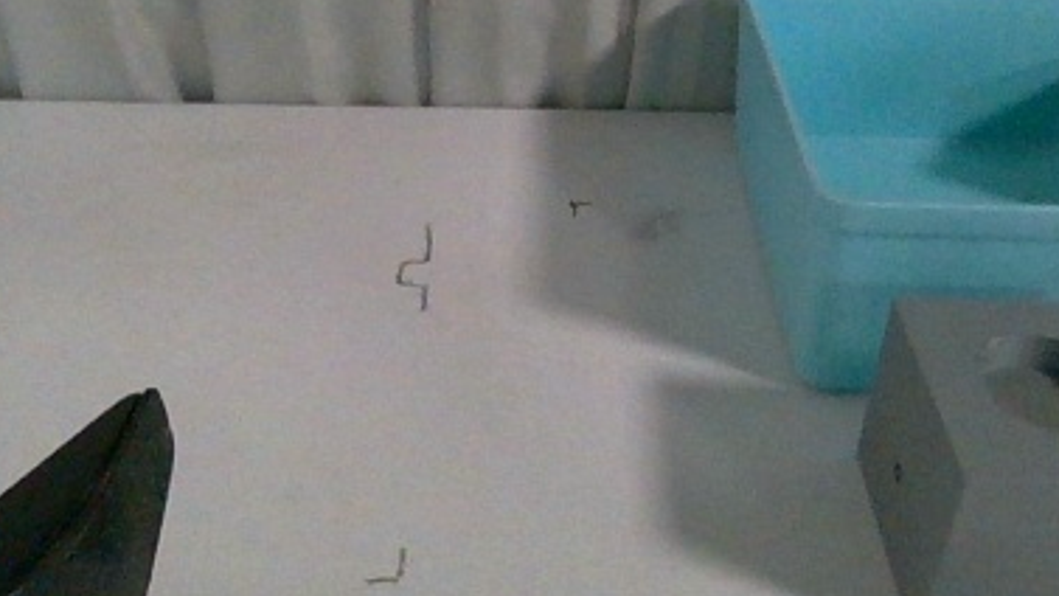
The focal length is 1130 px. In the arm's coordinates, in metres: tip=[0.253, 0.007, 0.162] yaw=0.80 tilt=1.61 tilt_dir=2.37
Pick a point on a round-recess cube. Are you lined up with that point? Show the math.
Round-recess cube: at (1023, 476)
Spot straight below the gripper: below the picture
Error right in the picture ≈ 0.153 m
Error up in the picture ≈ 0.171 m
Picture right, in the arm's axes = (cos(yaw), sin(yaw)) = (cos(0.80), sin(0.80)) = (0.697, 0.717)
Picture up, in the arm's axes = (-sin(yaw), cos(yaw)) = (-0.717, 0.697)
Move = error right × picture right + error up × picture up = 0.153 × (0.697, 0.717) + 0.171 × (-0.717, 0.697) = (-0.016, 0.229) m
Target = tip + move = (0.253, 0.007) + (-0.016, 0.229) = (0.237, 0.236) m
Distance to move = √((-0.016)² + 0.229²) = 0.230 m
Lined up (within 0.02 m)? 0.230 ≥ 0.02, so no
